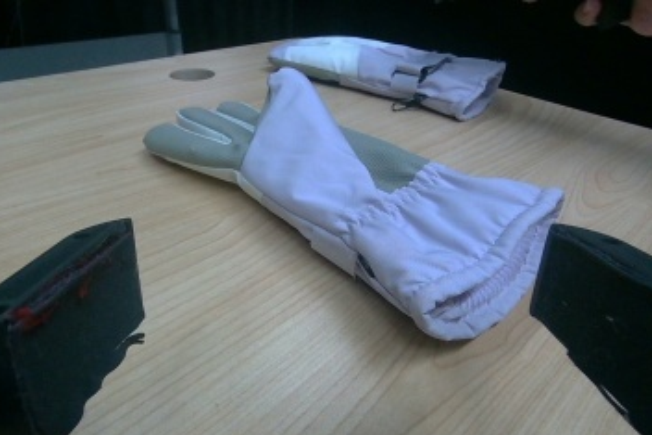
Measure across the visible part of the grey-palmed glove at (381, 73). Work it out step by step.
True size ≈ 23.7 cm
Endpoints: (269, 54), (494, 93)
Size in pixels = √((494 - 269)² + (93 - 54)²) = 228 px
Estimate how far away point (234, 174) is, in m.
0.228
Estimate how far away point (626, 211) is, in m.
0.242
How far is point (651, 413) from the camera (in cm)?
6.5
